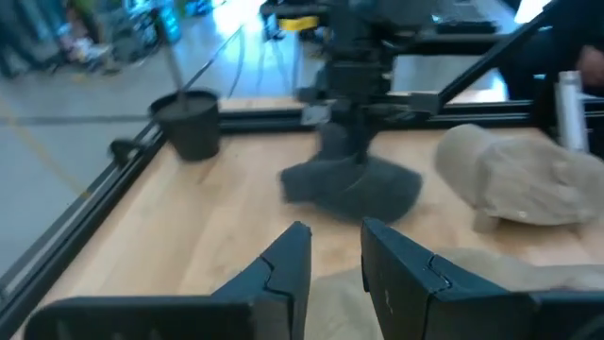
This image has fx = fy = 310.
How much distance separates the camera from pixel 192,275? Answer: Relative to the camera, pixel 192,275 sits at a depth of 361 mm.
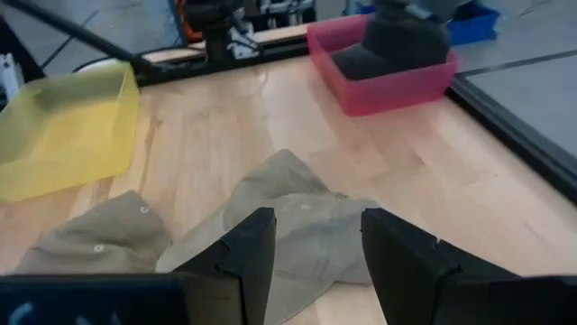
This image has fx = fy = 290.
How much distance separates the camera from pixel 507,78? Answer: Relative to the camera, pixel 507,78 sits at a depth of 1985 mm.
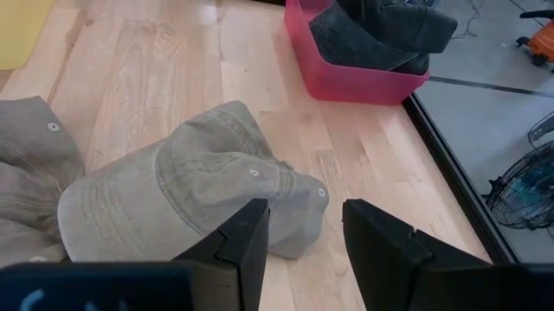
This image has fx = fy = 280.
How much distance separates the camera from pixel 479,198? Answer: Relative to the camera, pixel 479,198 sits at a depth of 361 mm.
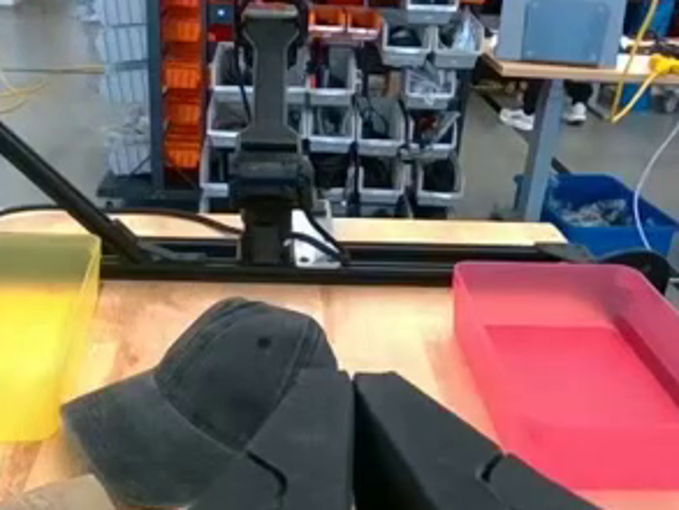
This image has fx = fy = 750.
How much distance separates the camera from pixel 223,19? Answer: Relative to the camera, pixel 223,19 sits at a depth of 2650 mm.
